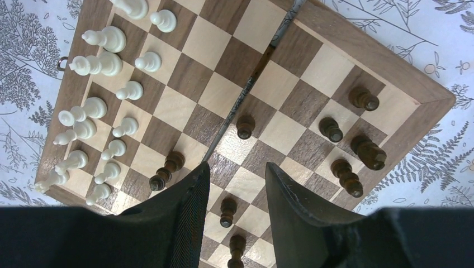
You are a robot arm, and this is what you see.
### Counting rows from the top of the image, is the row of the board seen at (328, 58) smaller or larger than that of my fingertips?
Smaller.

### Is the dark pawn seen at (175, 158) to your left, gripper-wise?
Yes.

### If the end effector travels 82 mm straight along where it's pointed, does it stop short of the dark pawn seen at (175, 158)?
No.

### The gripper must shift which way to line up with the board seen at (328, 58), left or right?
right

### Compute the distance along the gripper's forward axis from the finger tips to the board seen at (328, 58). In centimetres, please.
8.2

